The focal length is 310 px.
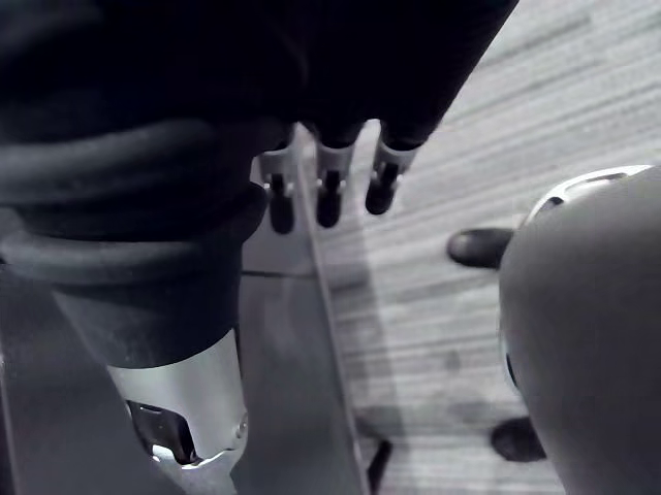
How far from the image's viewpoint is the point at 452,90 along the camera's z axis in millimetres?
93

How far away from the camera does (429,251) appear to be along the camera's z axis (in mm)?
565

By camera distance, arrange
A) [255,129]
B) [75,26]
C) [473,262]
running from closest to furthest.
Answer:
[75,26] → [255,129] → [473,262]

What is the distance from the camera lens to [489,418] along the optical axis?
0.54 metres

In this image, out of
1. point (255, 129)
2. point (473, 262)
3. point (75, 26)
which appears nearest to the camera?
point (75, 26)

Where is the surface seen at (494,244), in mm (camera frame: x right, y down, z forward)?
(279, -22, 507)

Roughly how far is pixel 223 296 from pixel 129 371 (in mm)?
26

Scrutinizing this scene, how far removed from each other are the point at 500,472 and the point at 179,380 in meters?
0.65

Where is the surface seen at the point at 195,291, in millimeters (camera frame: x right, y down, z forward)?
(-27, 7, 67)

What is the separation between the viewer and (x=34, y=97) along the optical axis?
4.0 cm

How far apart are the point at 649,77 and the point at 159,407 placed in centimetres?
67.0

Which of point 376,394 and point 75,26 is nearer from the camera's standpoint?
point 75,26

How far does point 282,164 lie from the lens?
131 mm

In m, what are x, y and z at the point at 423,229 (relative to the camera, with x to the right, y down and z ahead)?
(0.185, -0.053, 0.567)

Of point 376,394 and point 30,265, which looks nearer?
point 30,265

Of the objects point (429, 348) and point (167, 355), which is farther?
point (429, 348)

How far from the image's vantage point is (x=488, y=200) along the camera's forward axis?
529 millimetres

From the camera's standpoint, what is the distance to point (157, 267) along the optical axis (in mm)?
57

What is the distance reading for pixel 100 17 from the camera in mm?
37

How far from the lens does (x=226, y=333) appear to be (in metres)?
0.08

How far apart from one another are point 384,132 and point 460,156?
492 mm

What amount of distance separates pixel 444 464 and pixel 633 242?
0.57 meters

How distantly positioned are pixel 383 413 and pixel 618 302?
53.0 centimetres
